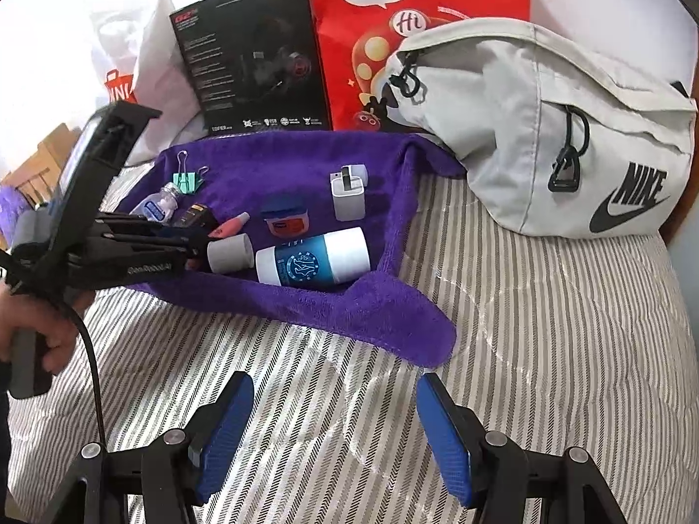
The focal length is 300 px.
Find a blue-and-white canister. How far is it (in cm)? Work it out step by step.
Pixel: (335, 258)
Edge pixels: (258, 276), (368, 251)
Apparent size = √((368 - 258)² + (276 - 251)²) = 113 px
Physical size ≈ 7.4 cm
Depth = focal length · physical size / apparent size = 300 · 7.4 / 113 = 19.6 cm
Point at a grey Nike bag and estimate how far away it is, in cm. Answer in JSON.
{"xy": [569, 140], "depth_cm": 14.3}
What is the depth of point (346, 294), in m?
0.18
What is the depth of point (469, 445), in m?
0.07
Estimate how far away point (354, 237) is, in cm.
19.6
